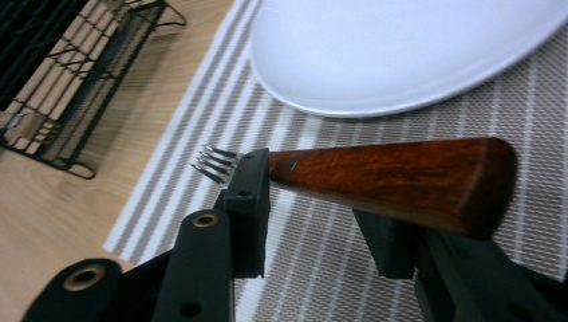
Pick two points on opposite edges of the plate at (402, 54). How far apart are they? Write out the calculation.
Physical size ≈ 15.7 cm
Opposite edges: (251, 59), (519, 59)
Size in pixels = 519 − 251 = 268 px
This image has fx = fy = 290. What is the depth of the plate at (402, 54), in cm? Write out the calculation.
Depth = focal length × physical size / size in pixels = 290 × 15.7 / 268 = 17.0 cm
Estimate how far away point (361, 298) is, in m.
0.129
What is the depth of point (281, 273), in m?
0.151
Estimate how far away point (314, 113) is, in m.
0.166
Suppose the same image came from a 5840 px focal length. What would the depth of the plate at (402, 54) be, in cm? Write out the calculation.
Depth = focal length × physical size / size in pixels = 5840 × 15.7 / 268 = 342.1 cm
